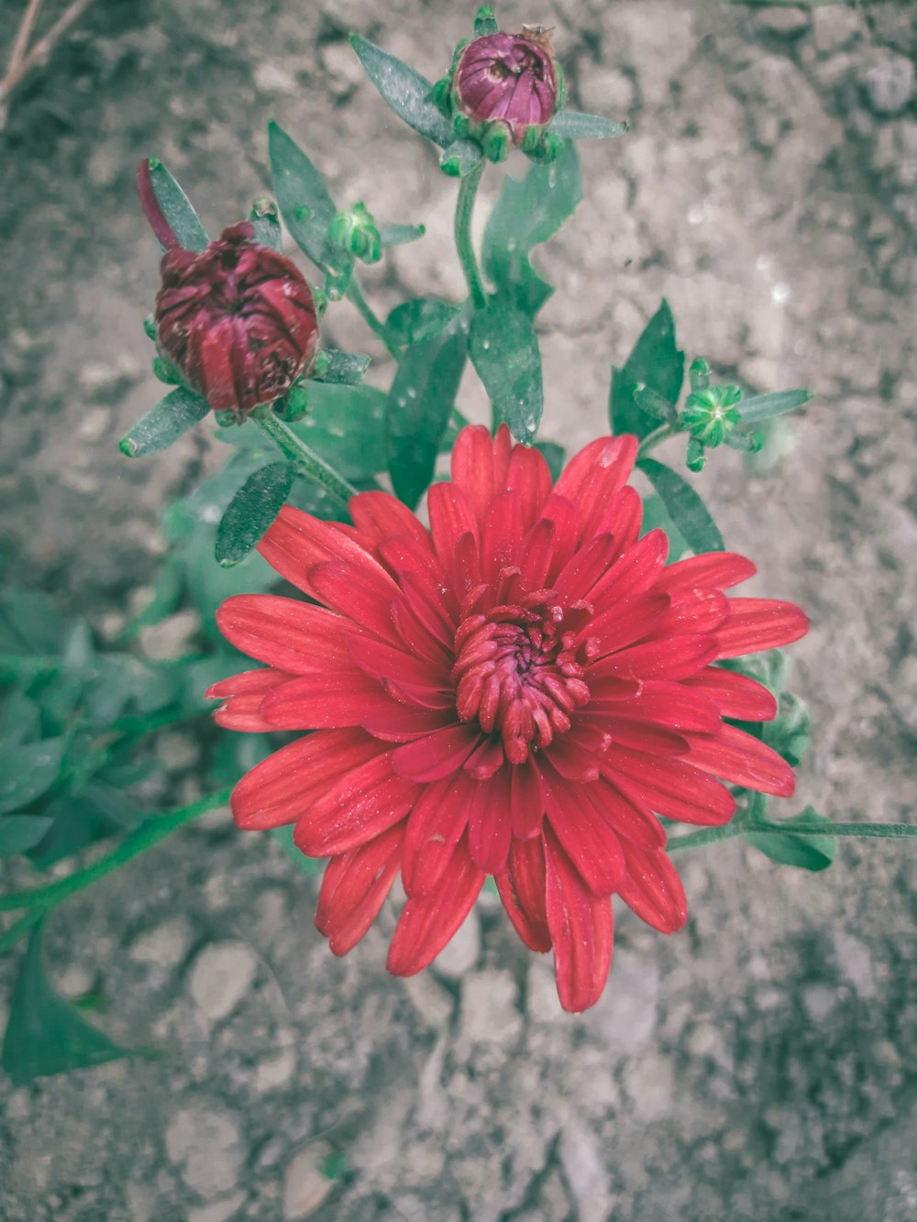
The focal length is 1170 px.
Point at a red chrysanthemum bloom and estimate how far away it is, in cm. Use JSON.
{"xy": [502, 705], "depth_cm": 12.9}
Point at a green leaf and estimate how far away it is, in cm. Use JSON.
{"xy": [421, 408], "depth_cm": 15.6}
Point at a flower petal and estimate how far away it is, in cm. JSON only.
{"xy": [576, 930], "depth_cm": 12.4}
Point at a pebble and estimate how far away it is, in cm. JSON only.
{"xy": [205, 1149], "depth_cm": 18.4}
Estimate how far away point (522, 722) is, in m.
0.128
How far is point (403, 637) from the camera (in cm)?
12.9
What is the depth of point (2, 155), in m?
0.223
